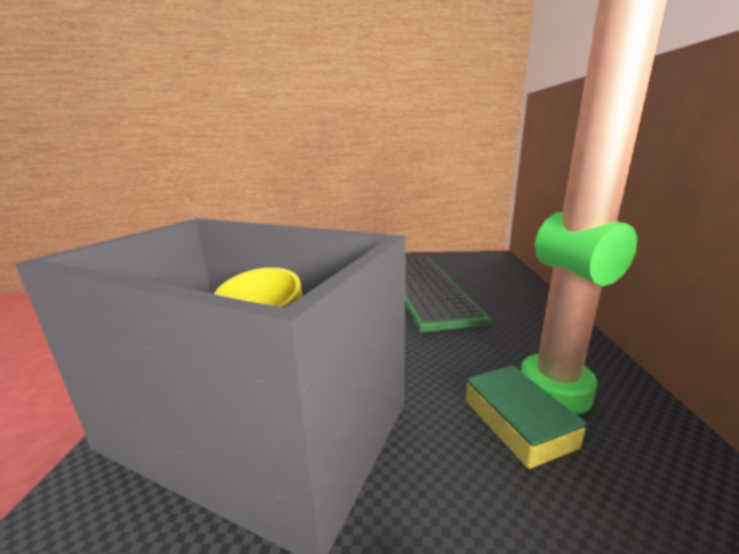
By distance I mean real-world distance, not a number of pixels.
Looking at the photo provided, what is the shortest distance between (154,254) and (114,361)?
0.523 ft

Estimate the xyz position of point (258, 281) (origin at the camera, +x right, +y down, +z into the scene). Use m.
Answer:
(-0.108, 0.004, 0.348)

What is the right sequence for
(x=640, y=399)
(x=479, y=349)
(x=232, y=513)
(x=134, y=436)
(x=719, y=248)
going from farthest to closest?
1. (x=479, y=349)
2. (x=640, y=399)
3. (x=719, y=248)
4. (x=134, y=436)
5. (x=232, y=513)

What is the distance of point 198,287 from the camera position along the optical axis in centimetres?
48.9

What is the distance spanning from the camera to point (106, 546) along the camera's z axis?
0.303 metres

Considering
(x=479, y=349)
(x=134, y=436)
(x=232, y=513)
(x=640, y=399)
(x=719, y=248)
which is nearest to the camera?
(x=232, y=513)

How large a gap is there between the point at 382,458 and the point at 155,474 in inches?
8.93

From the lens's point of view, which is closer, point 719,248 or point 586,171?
point 586,171

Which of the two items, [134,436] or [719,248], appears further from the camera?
[719,248]

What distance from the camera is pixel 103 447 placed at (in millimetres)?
384

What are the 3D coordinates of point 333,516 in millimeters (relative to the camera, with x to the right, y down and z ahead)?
(-30, 196, 292)

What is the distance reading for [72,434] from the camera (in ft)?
5.483

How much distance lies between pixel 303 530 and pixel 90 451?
0.285 m

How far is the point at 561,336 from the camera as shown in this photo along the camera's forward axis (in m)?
0.412

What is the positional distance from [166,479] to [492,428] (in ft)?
1.123

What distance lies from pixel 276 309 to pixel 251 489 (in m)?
0.170

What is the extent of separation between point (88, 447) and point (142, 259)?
220mm

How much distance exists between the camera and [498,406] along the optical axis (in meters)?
0.395

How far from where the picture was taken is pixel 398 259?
1.188ft

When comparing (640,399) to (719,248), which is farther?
(640,399)

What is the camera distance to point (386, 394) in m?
0.380

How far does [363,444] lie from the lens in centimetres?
33.5

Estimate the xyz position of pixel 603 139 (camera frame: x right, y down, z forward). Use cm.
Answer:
(21.8, -12.9, 33.3)
